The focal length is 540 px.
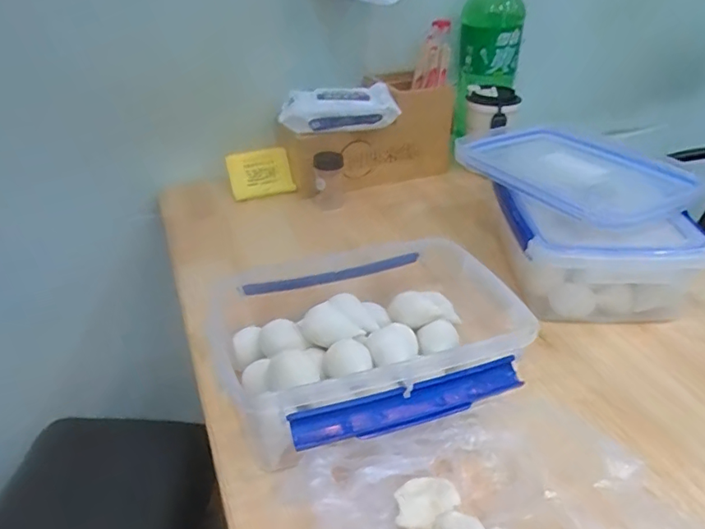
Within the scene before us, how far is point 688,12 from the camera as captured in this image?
1180mm

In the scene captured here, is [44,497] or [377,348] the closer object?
[377,348]

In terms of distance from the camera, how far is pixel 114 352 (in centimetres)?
101.3

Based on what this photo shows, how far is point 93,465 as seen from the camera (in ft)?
2.514

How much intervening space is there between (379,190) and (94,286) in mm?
484

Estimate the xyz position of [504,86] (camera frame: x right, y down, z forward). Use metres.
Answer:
(0.254, -0.297, 0.893)

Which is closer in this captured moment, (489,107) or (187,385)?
(489,107)

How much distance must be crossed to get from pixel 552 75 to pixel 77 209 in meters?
1.011

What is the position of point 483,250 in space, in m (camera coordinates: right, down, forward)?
(0.198, -0.020, 0.807)

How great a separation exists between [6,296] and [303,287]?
54.4 cm

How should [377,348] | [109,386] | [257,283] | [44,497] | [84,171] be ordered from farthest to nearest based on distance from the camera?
[109,386], [44,497], [84,171], [257,283], [377,348]

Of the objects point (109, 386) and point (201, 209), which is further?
point (109, 386)

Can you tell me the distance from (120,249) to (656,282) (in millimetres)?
715

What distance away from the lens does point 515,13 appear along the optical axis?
85.5 centimetres

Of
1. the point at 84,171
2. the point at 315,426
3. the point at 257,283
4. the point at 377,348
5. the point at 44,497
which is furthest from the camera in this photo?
the point at 44,497

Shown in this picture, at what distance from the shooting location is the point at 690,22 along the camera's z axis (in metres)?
1.187

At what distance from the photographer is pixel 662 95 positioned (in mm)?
1254

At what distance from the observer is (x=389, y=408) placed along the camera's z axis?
394mm

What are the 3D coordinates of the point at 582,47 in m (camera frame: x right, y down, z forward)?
(0.512, -0.483, 1.188)

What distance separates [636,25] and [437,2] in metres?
0.529

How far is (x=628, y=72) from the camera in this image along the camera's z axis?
1.231 meters

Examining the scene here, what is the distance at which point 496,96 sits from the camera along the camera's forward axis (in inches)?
32.83

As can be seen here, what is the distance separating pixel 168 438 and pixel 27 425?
44.6 centimetres
